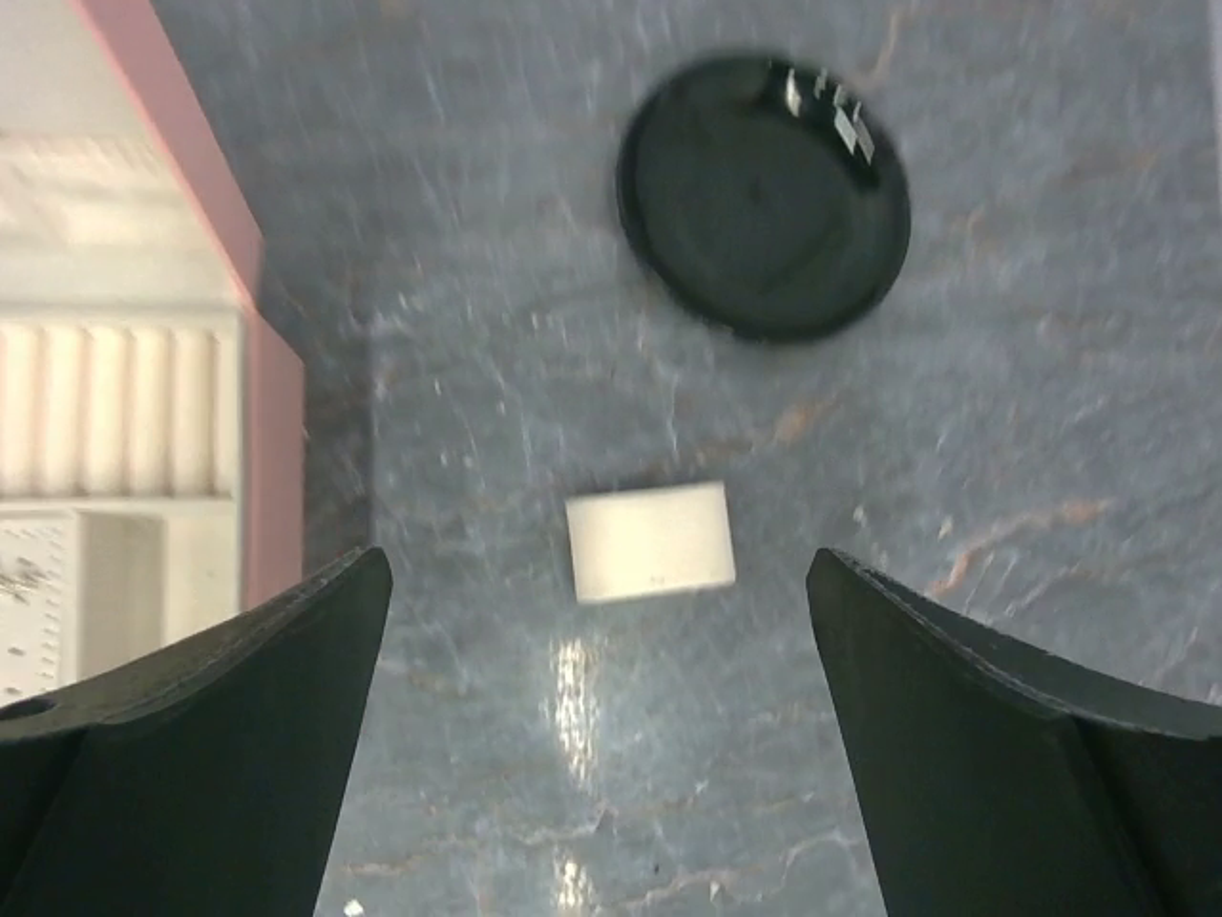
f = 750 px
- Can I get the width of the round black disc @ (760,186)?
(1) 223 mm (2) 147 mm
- 2
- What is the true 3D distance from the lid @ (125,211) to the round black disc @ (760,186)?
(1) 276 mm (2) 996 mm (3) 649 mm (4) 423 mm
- 1
